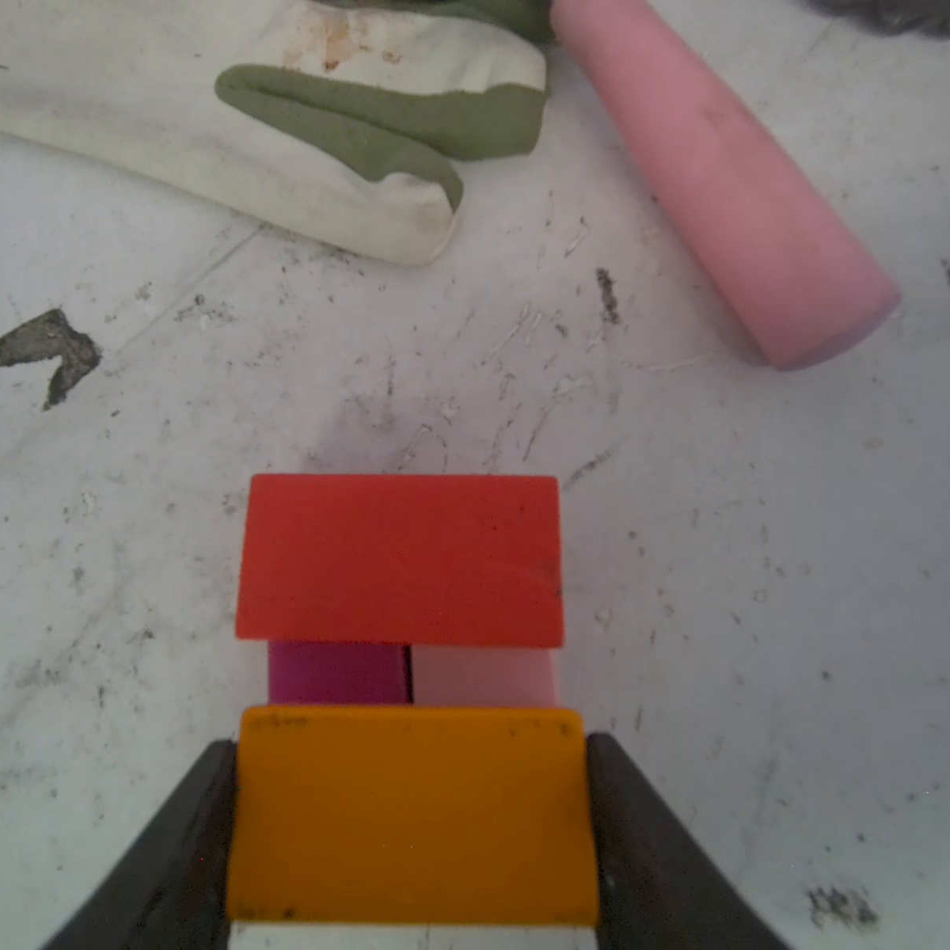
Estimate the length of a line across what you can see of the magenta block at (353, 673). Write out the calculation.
Real size ~ 2.9 cm
Edges: (268, 673), (409, 674)
Apparent size = sqrt((409 - 268)**2 + (674 - 673)**2) = 141 px
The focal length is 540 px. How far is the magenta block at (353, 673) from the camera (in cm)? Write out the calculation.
Distance = focal length * real size / apparent size = 540 * 2.9 / 141 = 11.1 cm
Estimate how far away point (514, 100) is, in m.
0.143
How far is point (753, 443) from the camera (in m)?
0.128
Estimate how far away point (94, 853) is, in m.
0.120
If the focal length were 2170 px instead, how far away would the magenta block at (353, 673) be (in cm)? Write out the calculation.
Distance = focal length * real size / apparent size = 2170 * 2.9 / 141 = 44.6 cm
